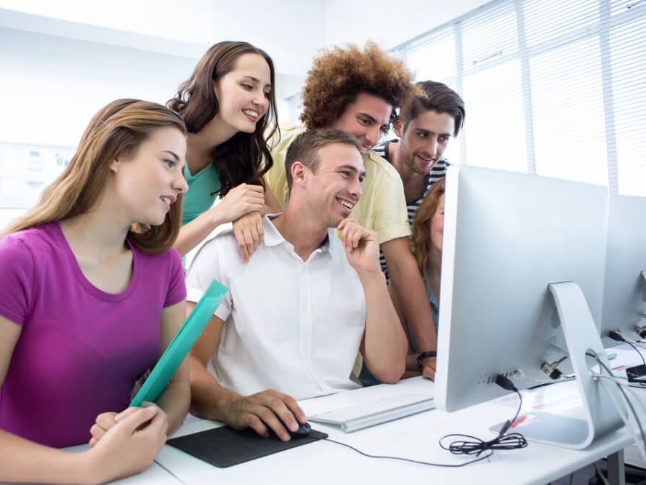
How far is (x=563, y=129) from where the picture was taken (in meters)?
3.42

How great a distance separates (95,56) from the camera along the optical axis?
462 cm

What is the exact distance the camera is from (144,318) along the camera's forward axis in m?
1.07

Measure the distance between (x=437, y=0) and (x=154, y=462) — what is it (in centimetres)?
407

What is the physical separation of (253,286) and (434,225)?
727 millimetres

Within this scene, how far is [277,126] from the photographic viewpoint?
210cm

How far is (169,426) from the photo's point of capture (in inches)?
40.1

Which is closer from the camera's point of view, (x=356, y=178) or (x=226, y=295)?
(x=226, y=295)

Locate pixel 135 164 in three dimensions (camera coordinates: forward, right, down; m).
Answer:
(1.04, -0.37, -0.15)

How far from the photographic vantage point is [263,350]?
4.70 ft

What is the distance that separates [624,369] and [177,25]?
4120mm

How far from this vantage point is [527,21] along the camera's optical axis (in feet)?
11.8

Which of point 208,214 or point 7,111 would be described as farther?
point 7,111

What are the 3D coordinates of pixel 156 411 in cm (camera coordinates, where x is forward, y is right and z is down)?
(90, -28, 29)

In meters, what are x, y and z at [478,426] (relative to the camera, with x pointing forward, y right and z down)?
(1.07, 0.31, 0.37)

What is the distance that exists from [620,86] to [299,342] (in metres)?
2.72

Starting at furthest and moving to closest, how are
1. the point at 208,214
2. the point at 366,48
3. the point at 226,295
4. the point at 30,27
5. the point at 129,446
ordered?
the point at 30,27 → the point at 366,48 → the point at 208,214 → the point at 226,295 → the point at 129,446

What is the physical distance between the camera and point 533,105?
3593 mm

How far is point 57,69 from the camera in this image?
4.43 metres

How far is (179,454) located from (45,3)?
399cm

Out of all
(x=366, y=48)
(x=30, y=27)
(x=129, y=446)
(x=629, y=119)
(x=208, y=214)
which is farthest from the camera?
(x=30, y=27)

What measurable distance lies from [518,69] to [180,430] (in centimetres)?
348
